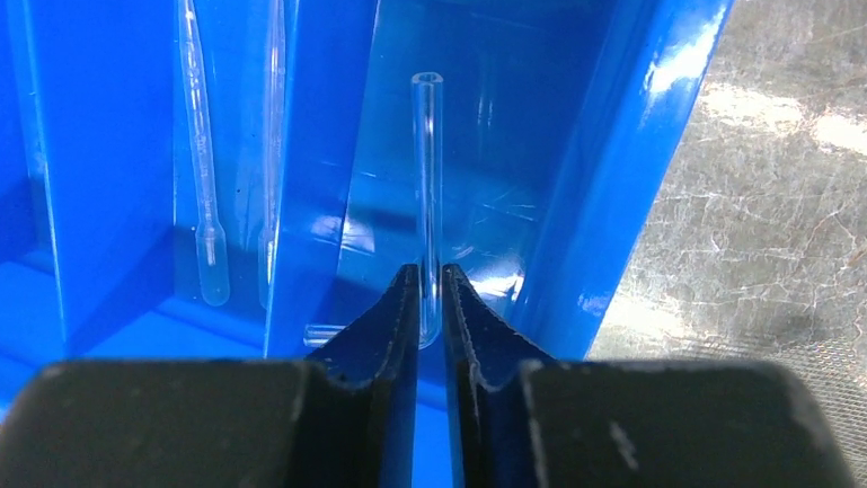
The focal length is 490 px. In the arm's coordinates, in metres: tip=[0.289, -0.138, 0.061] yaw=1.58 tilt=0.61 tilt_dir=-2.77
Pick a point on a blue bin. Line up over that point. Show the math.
Blue bin: pixel (660, 116)
Spot straight below the gripper: (462, 221)
Gap right in the picture ≈ 0.057 m
Gap up in the picture ≈ 0.050 m
Picture right, in the arm's axes = (cos(yaw), sin(yaw)) = (cos(1.58), sin(1.58)) = (-0.009, 1.000)
Picture up, in the arm's axes = (-sin(yaw), cos(yaw)) = (-1.000, -0.009)
Move = gap right × picture right + gap up × picture up = 0.057 × (-0.009, 1.000) + 0.050 × (-1.000, -0.009) = (-0.051, 0.057) m
New position = tip + move = (0.289, -0.138) + (-0.051, 0.057) = (0.238, -0.081) m
Distance to move = √((-0.051)² + 0.057²) = 0.076 m
Lined up before moving (within 0.02 m)? 0.076 ≥ 0.02, so no
